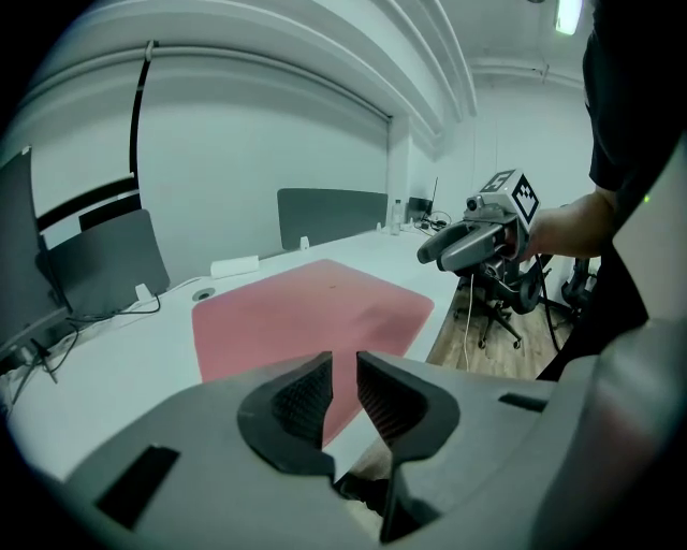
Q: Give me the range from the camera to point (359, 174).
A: about 117.2 centimetres
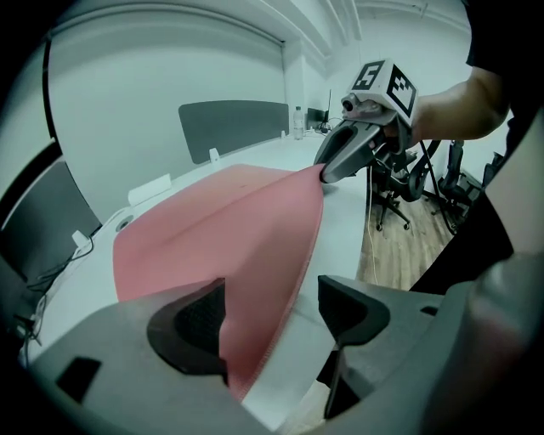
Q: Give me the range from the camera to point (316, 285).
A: about 12.3 centimetres
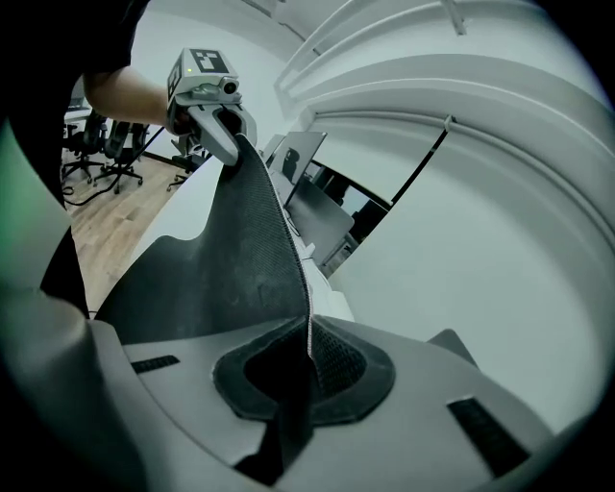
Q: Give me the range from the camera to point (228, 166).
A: about 16.1 centimetres
